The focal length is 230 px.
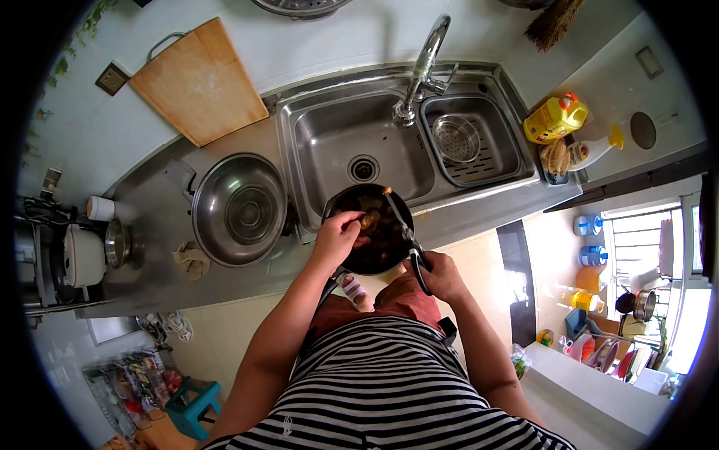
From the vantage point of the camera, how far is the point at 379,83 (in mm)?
599

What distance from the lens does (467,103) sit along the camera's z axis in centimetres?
70.2

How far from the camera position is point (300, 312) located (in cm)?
33.2

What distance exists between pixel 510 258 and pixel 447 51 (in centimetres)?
131.7

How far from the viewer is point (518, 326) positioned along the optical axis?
4.347 ft

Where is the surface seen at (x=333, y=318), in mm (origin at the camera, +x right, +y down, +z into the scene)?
(-71, 202, 475)

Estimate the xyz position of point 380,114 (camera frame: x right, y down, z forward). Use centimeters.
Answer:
(4.9, -39.8, 75.3)

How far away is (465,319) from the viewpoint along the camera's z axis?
0.35m

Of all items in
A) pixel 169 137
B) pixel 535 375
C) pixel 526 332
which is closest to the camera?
pixel 169 137

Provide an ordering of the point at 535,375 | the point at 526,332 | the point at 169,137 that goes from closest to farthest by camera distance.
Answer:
the point at 169,137, the point at 535,375, the point at 526,332

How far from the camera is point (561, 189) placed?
61.8 centimetres

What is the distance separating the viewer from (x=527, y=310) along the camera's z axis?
1325 mm

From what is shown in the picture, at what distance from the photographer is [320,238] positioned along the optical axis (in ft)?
1.25

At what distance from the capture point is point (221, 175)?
1.615ft

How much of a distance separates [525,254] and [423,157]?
1.23 m

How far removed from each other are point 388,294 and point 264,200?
1.523 ft

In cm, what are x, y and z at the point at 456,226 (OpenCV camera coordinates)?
(23.6, 0.0, 57.4)

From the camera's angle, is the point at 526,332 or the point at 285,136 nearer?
the point at 285,136

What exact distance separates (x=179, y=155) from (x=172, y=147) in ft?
0.16

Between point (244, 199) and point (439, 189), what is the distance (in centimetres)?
51.9

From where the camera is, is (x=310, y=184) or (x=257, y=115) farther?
(x=310, y=184)

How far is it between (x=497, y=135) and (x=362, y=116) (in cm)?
48.8
